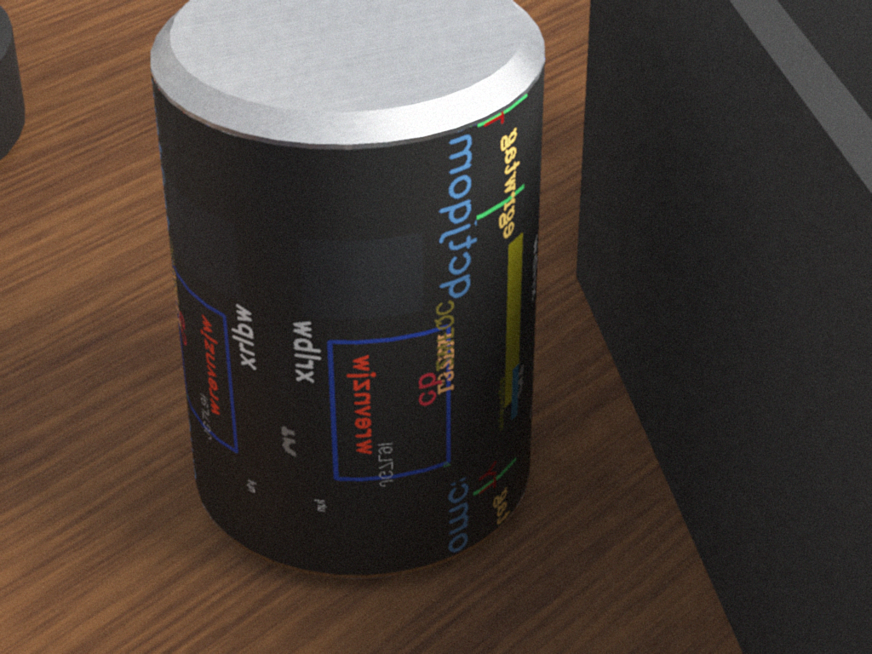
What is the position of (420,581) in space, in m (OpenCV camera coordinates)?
(-0.003, 0.053, 0.366)

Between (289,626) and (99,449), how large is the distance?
2.89 inches

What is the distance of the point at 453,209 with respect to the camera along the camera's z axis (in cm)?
31.5

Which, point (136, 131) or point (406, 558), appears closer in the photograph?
point (406, 558)

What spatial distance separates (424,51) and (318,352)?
0.059 metres

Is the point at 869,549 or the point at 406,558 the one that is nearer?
the point at 869,549

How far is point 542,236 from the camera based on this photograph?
1.552 feet

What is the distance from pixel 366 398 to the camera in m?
0.334

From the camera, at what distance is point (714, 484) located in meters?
0.355

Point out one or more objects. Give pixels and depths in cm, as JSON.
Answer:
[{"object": "can", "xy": [354, 270], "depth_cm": 31.6}]

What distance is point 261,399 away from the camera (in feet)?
1.112

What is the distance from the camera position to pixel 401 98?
1.005ft

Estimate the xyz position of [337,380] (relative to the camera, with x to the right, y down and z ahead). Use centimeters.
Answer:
(-1.8, 1.0, 33.1)

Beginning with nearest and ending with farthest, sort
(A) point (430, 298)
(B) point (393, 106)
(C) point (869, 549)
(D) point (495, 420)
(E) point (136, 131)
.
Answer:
(C) point (869, 549)
(B) point (393, 106)
(A) point (430, 298)
(D) point (495, 420)
(E) point (136, 131)

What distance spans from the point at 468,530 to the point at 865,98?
0.507 ft

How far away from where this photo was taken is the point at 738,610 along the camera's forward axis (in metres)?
0.348

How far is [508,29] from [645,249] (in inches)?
3.06

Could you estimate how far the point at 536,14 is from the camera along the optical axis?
583 millimetres
